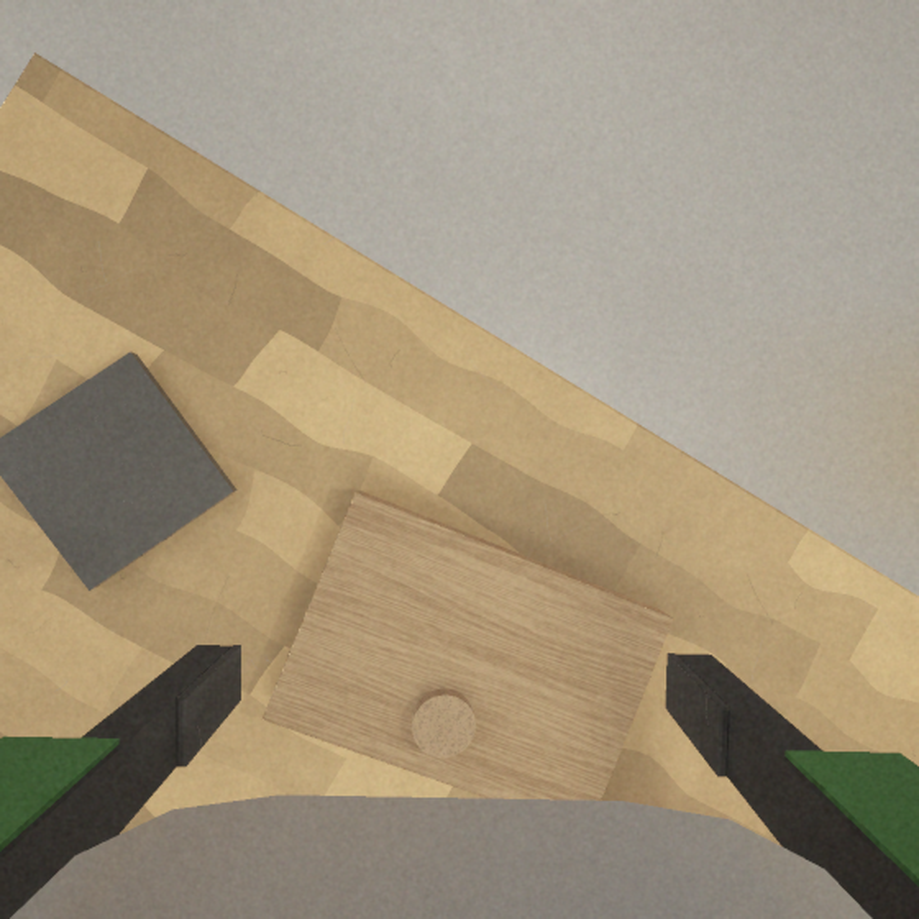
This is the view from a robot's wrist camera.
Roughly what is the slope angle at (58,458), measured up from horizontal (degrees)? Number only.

0

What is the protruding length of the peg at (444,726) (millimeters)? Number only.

9

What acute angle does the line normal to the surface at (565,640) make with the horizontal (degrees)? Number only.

90

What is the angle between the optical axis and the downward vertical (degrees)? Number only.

6

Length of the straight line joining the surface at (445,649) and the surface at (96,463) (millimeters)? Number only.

235

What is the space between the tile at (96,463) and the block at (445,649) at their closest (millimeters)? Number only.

68

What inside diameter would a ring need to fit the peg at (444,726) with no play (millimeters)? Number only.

38

